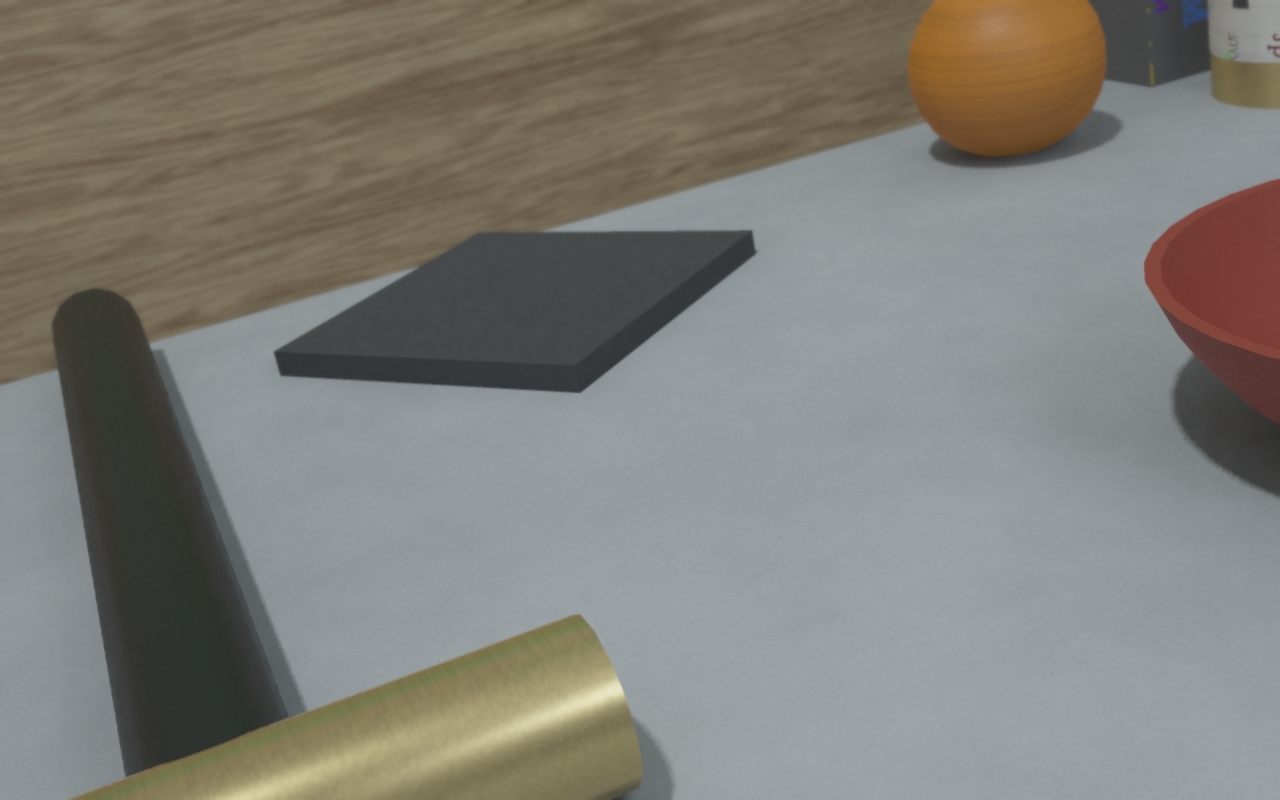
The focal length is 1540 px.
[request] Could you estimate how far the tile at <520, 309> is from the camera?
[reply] approx. 419 mm
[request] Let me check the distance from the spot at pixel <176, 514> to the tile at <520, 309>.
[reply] approx. 148 mm
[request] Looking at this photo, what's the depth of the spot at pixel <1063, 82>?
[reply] approx. 467 mm
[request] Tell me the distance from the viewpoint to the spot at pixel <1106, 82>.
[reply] approx. 565 mm
